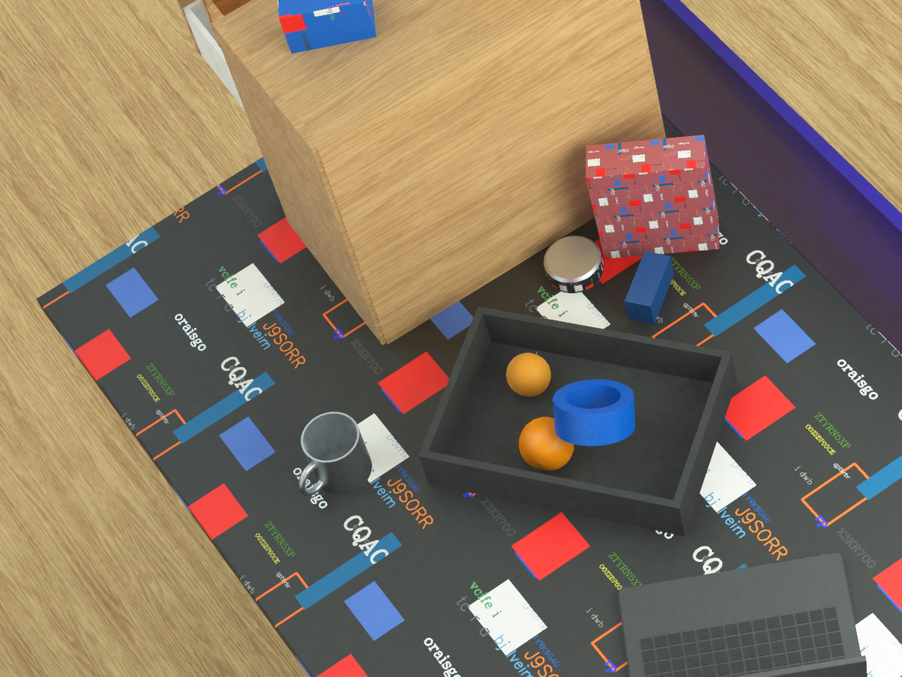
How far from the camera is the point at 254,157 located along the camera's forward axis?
511.9 centimetres

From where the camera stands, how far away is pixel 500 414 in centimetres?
395.3

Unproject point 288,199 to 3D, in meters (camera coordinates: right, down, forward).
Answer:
(-0.242, -0.206, 4.103)

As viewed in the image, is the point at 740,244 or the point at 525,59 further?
the point at 740,244

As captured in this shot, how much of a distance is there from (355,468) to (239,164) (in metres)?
1.350

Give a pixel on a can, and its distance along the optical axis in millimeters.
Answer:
[573, 264], 4039 millimeters

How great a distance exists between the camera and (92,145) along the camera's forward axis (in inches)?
205.10

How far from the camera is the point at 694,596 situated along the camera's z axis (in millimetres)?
3717

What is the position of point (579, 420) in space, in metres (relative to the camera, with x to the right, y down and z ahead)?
(0.174, 0.112, 3.761)

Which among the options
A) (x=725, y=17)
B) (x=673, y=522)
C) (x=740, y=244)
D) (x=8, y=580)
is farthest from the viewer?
(x=725, y=17)

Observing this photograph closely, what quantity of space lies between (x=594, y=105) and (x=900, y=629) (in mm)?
867

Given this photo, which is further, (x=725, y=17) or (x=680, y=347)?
(x=725, y=17)

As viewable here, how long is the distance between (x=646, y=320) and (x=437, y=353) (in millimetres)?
308

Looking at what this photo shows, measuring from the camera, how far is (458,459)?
151.01 inches

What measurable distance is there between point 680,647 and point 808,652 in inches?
6.68

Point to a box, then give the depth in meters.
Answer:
(325, 22), 3.746 meters

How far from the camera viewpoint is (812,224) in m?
4.130

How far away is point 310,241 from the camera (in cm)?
412.8

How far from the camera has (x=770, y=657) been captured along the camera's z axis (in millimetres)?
3644
